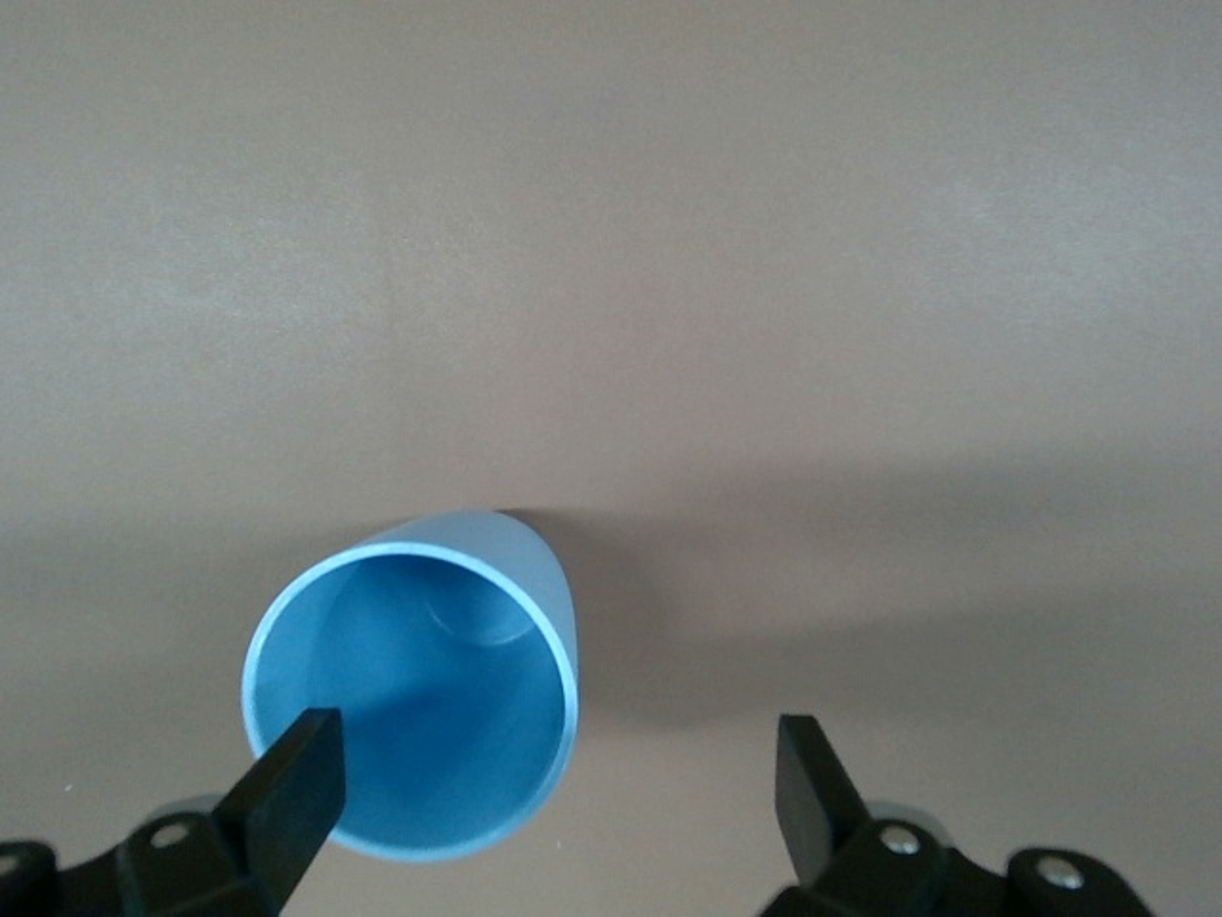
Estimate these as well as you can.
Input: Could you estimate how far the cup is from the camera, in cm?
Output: ~27.1 cm
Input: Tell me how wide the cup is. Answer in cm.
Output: ~7.7 cm
